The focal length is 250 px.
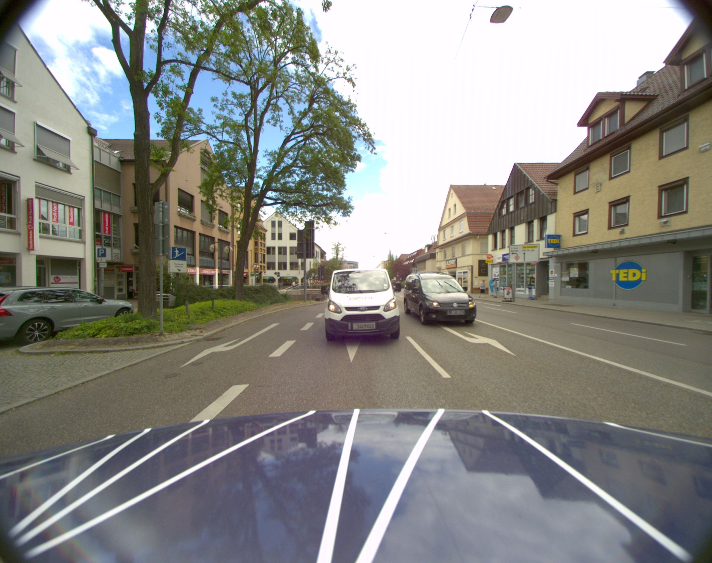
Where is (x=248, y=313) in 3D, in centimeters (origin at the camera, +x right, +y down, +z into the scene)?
(-521, 140, 1201)

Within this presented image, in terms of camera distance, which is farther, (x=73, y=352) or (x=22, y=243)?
(x=22, y=243)

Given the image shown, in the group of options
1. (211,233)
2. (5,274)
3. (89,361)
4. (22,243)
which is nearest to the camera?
(89,361)

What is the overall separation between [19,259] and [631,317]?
29.5 metres

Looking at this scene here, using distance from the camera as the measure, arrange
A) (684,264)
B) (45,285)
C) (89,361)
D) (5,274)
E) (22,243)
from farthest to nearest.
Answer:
(45,285) > (5,274) > (22,243) > (684,264) > (89,361)

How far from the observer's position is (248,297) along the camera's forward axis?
54.4 feet

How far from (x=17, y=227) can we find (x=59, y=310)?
10.8 metres

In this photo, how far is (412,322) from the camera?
32.5 feet

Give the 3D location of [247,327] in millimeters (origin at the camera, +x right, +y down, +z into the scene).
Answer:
(-4253, 1682, 9678)

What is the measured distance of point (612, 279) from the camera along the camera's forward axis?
1355 centimetres

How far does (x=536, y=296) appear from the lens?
19.4 metres

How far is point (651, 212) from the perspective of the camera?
1176 cm

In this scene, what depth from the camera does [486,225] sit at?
30190 millimetres

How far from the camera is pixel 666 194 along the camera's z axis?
11.3 metres

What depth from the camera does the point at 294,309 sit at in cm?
1540

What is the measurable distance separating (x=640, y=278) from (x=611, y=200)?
4573 millimetres

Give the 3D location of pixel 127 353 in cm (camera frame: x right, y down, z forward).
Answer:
(-567, 170, 616)

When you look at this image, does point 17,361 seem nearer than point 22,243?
Yes

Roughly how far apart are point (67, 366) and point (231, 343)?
10.7 feet

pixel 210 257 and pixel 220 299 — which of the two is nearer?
pixel 220 299

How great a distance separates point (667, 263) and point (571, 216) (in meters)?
6.17

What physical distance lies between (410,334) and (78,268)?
80.4 ft

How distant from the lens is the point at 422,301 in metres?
9.02
